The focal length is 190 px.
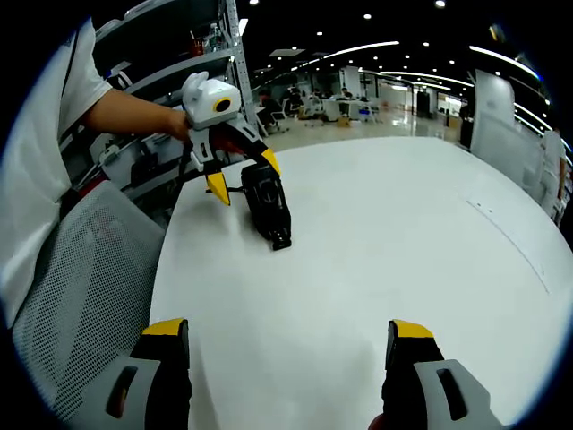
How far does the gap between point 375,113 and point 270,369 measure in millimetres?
5699

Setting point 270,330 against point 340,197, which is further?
point 340,197

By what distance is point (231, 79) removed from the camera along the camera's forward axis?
1178mm

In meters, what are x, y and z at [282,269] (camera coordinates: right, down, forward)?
(-0.008, 0.051, 0.221)

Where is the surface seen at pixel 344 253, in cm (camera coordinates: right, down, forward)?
(6.8, 3.4, 22.5)

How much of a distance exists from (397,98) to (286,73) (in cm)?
350.6

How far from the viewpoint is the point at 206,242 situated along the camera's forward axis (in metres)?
0.28

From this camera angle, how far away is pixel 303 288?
19.4 cm

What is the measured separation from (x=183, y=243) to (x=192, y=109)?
0.712 ft

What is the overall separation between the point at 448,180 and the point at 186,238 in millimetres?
587

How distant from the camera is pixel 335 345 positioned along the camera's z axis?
0.14 metres

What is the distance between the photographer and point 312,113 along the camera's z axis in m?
4.63

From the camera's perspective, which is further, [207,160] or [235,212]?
[235,212]

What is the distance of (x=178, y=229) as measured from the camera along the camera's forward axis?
325 millimetres

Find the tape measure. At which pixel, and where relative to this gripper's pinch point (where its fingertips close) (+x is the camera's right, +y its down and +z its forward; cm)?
[267, 204], offset (-3.2, -9.0, 11.8)

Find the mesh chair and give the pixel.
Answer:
[81,287]

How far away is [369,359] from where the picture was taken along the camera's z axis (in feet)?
0.40

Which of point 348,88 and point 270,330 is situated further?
point 348,88

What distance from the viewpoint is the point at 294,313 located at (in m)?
0.17
